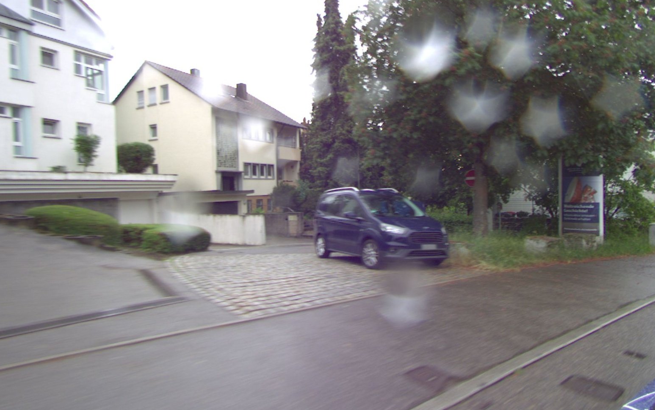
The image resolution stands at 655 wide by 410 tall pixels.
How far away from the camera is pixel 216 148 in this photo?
26.8 meters

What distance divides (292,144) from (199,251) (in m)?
23.5

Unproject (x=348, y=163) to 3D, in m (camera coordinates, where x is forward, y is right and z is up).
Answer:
(26.64, 1.30, 2.53)

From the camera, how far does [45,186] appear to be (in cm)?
1510

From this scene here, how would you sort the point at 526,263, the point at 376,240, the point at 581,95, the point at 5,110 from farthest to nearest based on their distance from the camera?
the point at 5,110, the point at 581,95, the point at 526,263, the point at 376,240

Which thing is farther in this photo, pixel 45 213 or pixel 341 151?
pixel 341 151

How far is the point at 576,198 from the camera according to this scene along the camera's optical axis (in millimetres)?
14001

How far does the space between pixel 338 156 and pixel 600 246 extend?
56.4 ft

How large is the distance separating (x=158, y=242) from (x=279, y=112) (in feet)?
88.9

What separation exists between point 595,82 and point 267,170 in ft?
81.7

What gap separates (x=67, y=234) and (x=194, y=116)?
19867 mm

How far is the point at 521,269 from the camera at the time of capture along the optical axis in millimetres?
8797

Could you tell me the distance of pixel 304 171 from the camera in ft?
118

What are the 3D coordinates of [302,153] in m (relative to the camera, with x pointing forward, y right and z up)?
(36.85, -2.29, 4.38)

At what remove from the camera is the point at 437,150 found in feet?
46.4

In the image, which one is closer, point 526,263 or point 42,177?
point 526,263

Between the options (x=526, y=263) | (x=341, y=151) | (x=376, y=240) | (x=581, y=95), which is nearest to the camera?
(x=376, y=240)

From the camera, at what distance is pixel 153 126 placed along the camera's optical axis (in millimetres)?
29448

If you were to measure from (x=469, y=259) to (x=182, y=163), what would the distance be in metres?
23.0

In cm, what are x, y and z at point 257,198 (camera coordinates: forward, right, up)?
(3102, -524, 50)

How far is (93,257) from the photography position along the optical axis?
7.52m

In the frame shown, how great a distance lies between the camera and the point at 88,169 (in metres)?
17.6

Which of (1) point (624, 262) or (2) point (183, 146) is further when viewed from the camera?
(2) point (183, 146)
